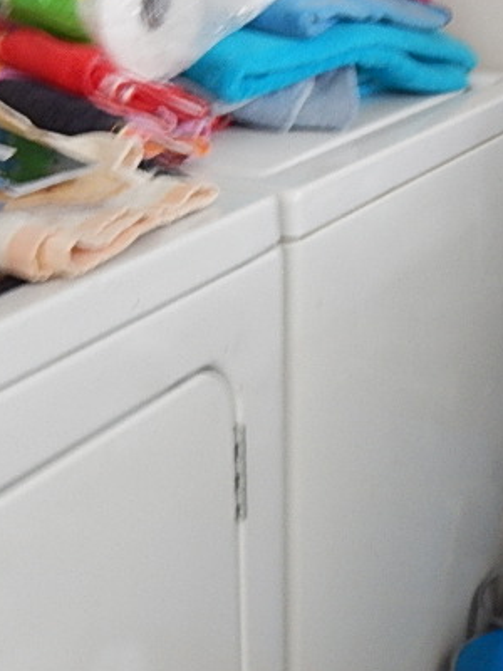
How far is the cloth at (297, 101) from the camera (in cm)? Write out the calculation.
Endpoints: (230, 120), (357, 78)
True size ≈ 14.6 cm
Size in the image = √((357 - 230)² + (120 - 78)²) = 134 px
Focal length ≈ 1480 px
Depth = focal length × true size / size in the image = 1480 × 14.6 / 134 = 161.3 cm
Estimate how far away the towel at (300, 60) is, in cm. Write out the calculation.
Endpoints: (182, 73), (475, 57)
True size ≈ 33.9 cm
Size in the image = √((475 - 182)² + (73 - 57)²) = 293 px
Depth = focal length × true size / size in the image = 1480 × 33.9 / 293 = 171.2 cm
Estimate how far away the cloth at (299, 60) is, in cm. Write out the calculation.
Endpoints: (181, 76), (476, 62)
True size ≈ 34.1 cm
Size in the image = √((476 - 181)² + (76 - 62)²) = 295 px
Depth = focal length × true size / size in the image = 1480 × 34.1 / 295 = 171.1 cm
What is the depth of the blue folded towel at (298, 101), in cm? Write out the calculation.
Endpoints: (230, 120), (357, 74)
True size ≈ 14.7 cm
Size in the image = √((357 - 230)² + (120 - 74)²) = 135 px
Depth = focal length × true size / size in the image = 1480 × 14.7 / 135 = 161.2 cm
